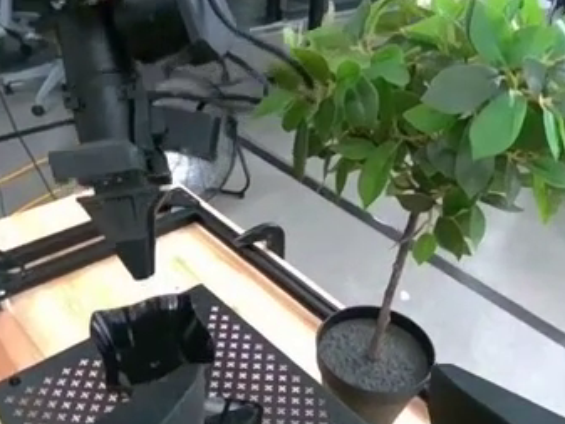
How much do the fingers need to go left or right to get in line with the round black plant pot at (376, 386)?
8.7 centimeters right
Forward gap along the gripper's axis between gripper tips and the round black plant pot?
~36.7 centimeters
